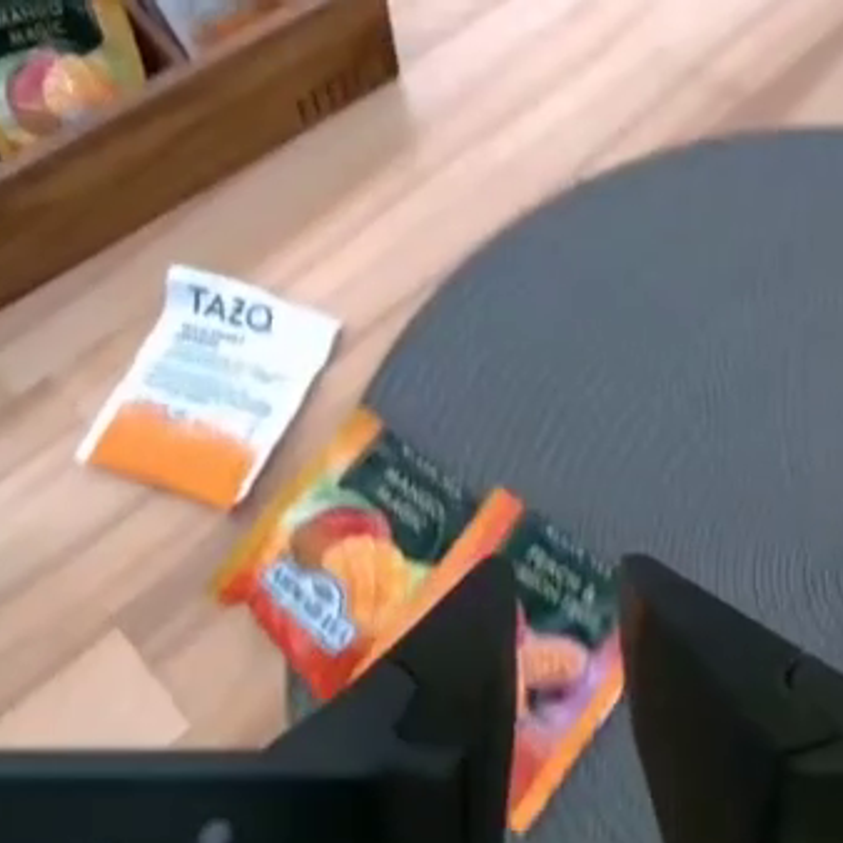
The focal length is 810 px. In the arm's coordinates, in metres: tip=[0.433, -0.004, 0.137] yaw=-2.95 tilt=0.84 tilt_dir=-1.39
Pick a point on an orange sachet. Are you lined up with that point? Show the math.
Orange sachet: at (362, 549)
Spot straight below the gripper: (526, 749)
Error right in the image ≈ -0.051 m
Error up in the image ≈ 0.058 m
Image right, in the arm's axes = (cos(yaw), sin(yaw)) = (cos(-2.95), sin(-2.95)) = (-0.982, -0.190)
Image up, in the arm's axes = (-sin(yaw), cos(yaw)) = (0.190, -0.982)
Move = error right × image right + error up × image up = -0.051 × (-0.982, -0.190) + 0.058 × (0.190, -0.982) = (0.061, -0.047) m
New position = tip + move = (0.433, -0.004) + (0.061, -0.047) = (0.494, -0.051) m
Distance to move = √(0.061² + (-0.047)²) = 0.077 m
Lined up (within 0.02 m)? 0.077 ≥ 0.02, so no
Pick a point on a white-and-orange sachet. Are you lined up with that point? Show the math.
White-and-orange sachet: at (205, 385)
Spot straight below the gripper: (526, 749)
Error right in the image ≈ -0.111 m
Error up in the image ≈ 0.119 m
Image right, in the arm's axes = (cos(yaw), sin(yaw)) = (cos(-2.95), sin(-2.95)) = (-0.982, -0.190)
Image up, in the arm's axes = (-sin(yaw), cos(yaw)) = (0.190, -0.982)
Move = error right × image right + error up × image up = -0.111 × (-0.982, -0.190) + 0.119 × (0.190, -0.982) = (0.132, -0.096) m
New position = tip + move = (0.433, -0.004) + (0.132, -0.096) = (0.565, -0.100) m
Distance to move = √(0.132² + (-0.096)²) = 0.163 m
Lined up (within 0.02 m)? 0.163 ≥ 0.02, so no
